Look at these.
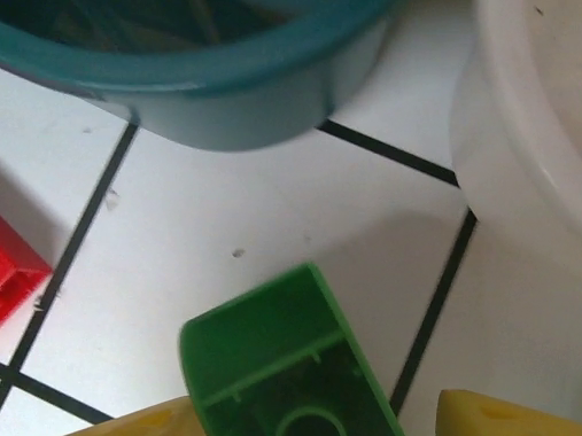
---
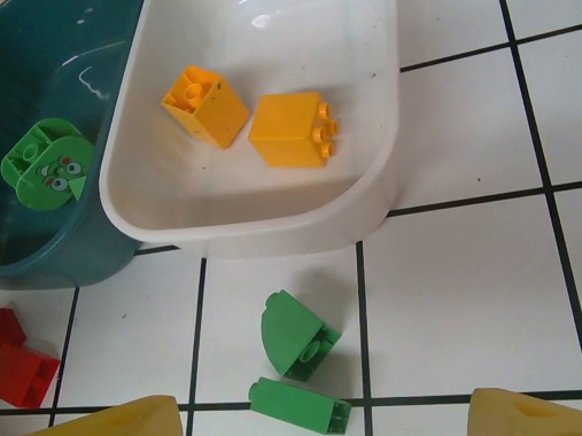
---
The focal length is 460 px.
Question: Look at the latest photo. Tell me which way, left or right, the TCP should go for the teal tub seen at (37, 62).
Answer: Left.

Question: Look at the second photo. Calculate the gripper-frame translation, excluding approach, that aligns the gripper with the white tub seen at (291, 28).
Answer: Left 0.7 inches, up 2.8 inches.

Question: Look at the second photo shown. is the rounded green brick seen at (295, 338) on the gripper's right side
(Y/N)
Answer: N.

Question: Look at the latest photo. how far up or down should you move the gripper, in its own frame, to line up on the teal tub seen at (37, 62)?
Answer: Up 1.8 inches.

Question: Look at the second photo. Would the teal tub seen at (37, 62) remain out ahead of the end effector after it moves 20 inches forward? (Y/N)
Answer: N.

